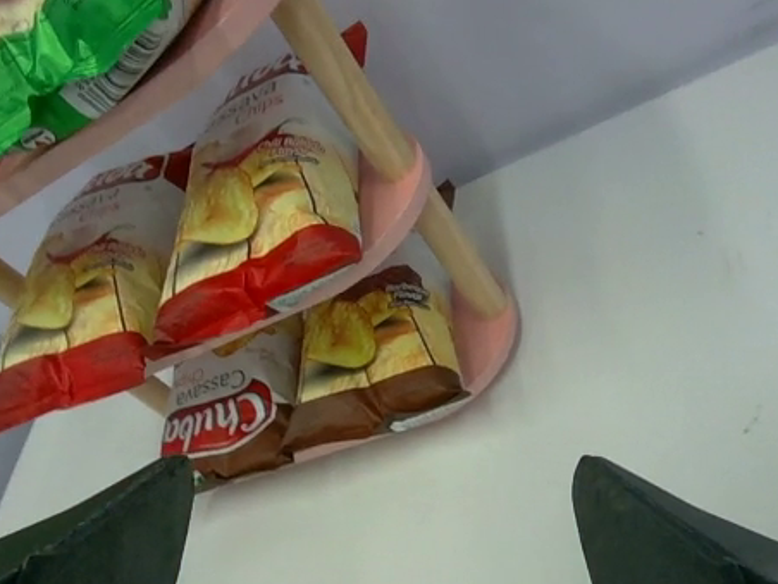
gripper tip distance to the green chips bag near column 61, row 38 ... 11.6 inches
